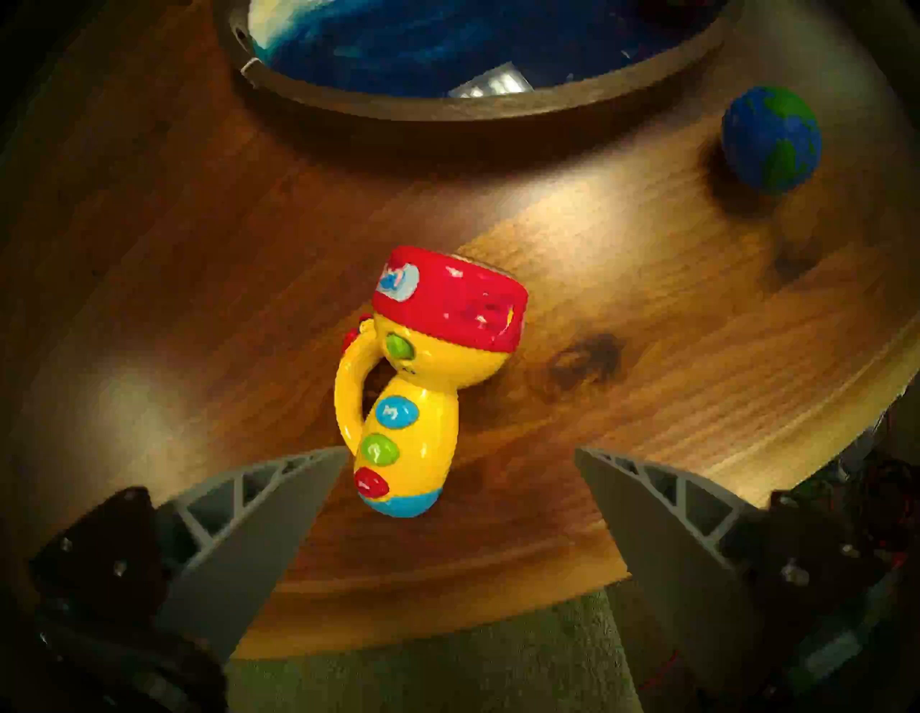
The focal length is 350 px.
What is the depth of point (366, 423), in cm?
18.6
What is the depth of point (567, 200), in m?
0.213
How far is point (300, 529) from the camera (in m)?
0.088
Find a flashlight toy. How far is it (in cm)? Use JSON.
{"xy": [423, 379], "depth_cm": 16.9}
